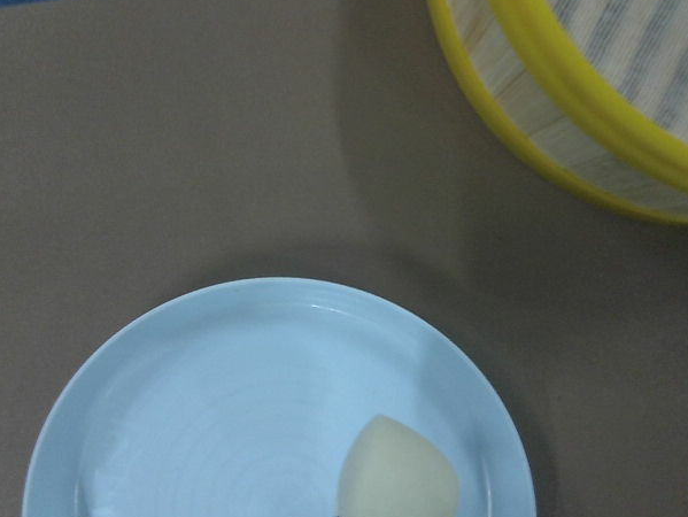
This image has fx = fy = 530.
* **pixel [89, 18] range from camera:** 9.4 inches
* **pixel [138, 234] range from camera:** 9.4 inches
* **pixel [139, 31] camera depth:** 9.4 inches
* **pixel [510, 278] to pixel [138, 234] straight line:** 6.6 inches
